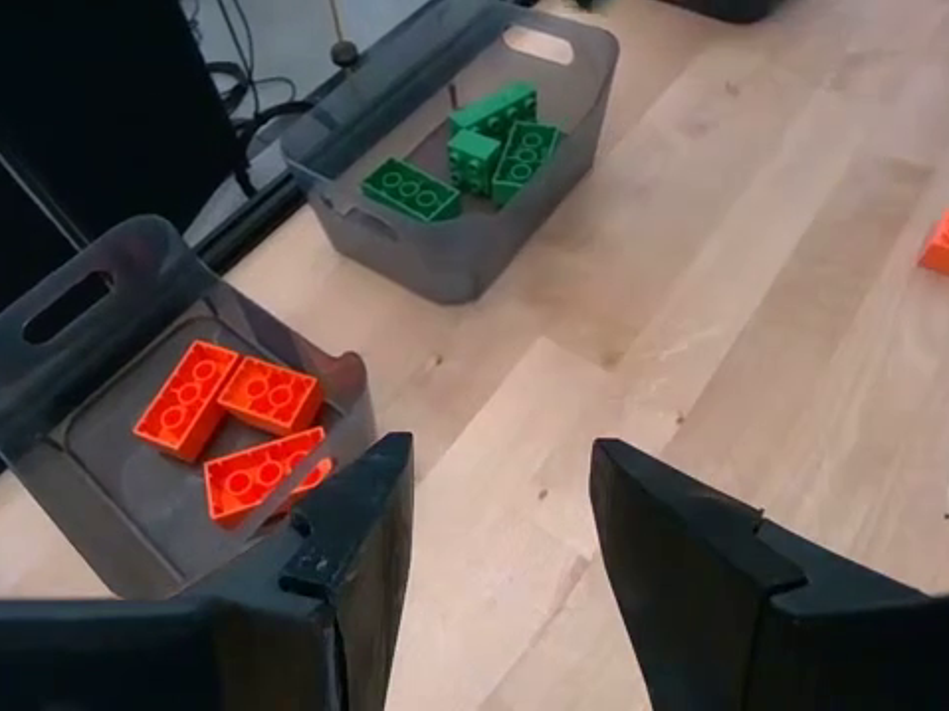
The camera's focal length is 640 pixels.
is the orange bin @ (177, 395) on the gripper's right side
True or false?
false
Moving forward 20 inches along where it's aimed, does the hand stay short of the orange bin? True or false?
false
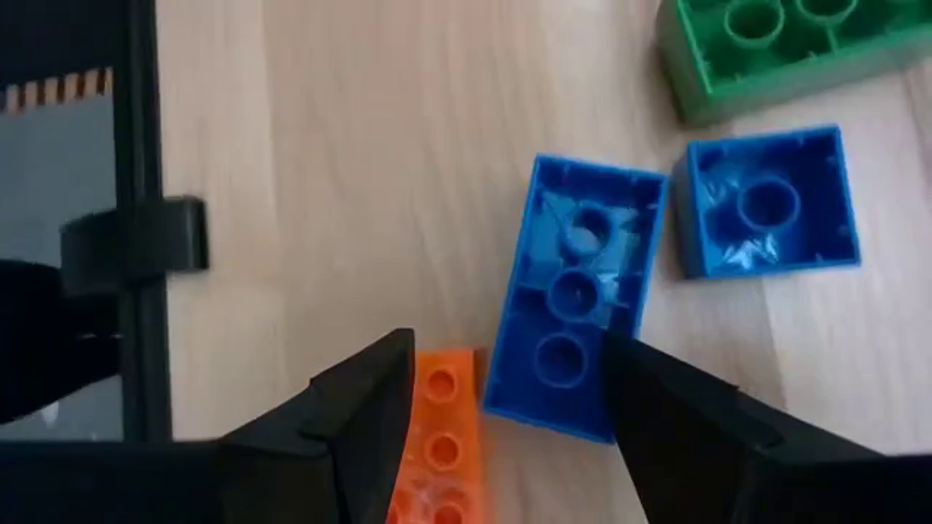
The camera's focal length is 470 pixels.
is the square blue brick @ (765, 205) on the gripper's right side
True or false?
true
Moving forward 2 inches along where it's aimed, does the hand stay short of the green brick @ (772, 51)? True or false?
false
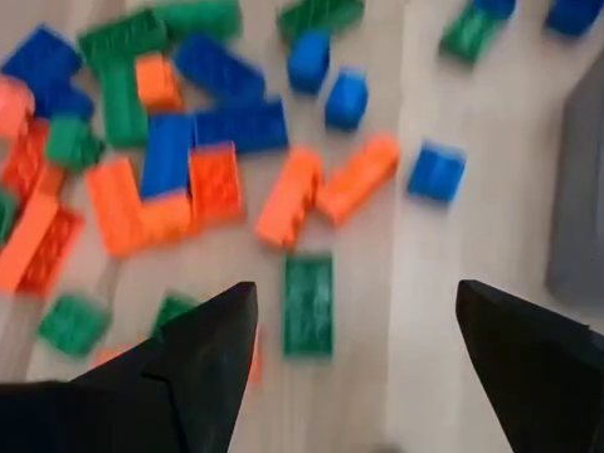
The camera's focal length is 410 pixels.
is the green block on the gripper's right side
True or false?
false
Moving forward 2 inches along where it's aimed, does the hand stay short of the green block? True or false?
true
